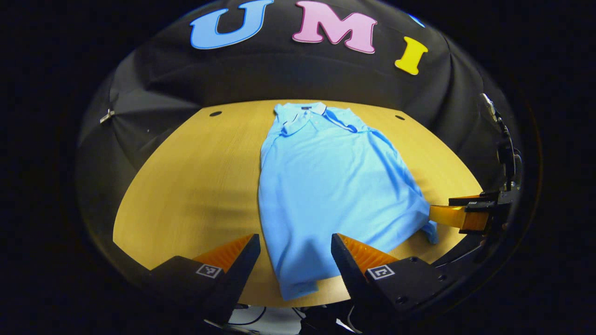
Q1. What's the range from the camera to the worktop @ (195, 185)? Report lengths in metres.
A1. 0.223

Q2. What's the range from the camera to the shirt @ (326, 185)? Report lengths in metres.
A2. 0.241

Q3. What's the range from the camera to pixel (244, 90)? Report lengths in metres.
A3. 0.532

Q4. What's the range from the camera to pixel (252, 139)? Report lengths in metres.
A4. 0.338

Q5. What's the range from the camera to pixel (189, 155)? Report lengths in metres.
A5. 0.288

